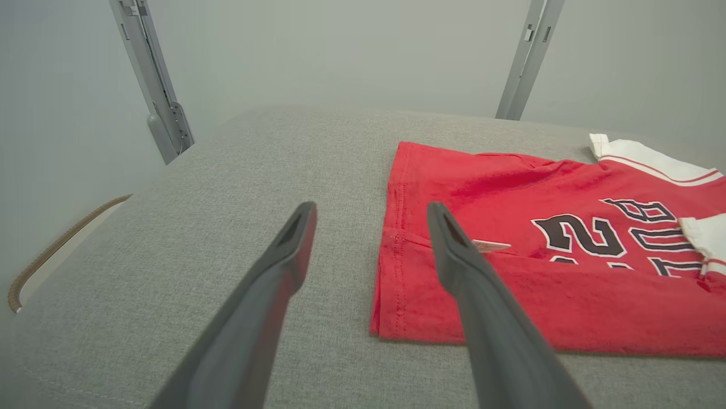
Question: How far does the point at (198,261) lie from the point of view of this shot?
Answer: about 0.223 metres

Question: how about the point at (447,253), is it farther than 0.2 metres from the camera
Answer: nope

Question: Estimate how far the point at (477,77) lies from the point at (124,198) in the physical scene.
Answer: about 0.909 metres

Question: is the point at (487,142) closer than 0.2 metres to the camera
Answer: nope

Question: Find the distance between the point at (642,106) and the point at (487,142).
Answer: about 0.709 metres

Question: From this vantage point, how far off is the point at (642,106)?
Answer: about 0.726 metres

